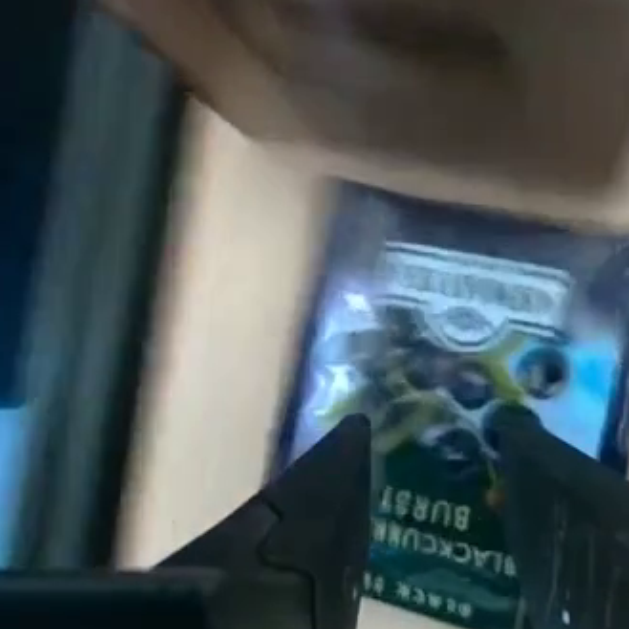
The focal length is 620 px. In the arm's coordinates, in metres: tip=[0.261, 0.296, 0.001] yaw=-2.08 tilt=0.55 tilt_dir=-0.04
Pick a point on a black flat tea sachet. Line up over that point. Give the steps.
Black flat tea sachet: pixel (473, 390)
Spot straight below the gripper: (445, 449)
Offset right in the picture: about 0.006 m
Offset up in the picture: about 0.010 m
Picture right, in the arm's axes = (cos(yaw), sin(yaw)) = (cos(-2.08), sin(-2.08)) = (-0.487, -0.873)
Picture up, in the arm's axes = (-sin(yaw), cos(yaw)) = (0.873, -0.487)
Move = offset right * picture right + offset up * picture up = 0.006 * (-0.487, -0.873) + 0.010 * (0.873, -0.487) = (0.006, -0.010) m
Target = tip + move = (0.261, 0.296) + (0.006, -0.010) = (0.267, 0.286) m
Length of the move = sqrt(0.006^2 + (-0.010)^2) = 0.012 m
Lined up before the move (within 0.02 m)? 0.012 < 0.02, so yes
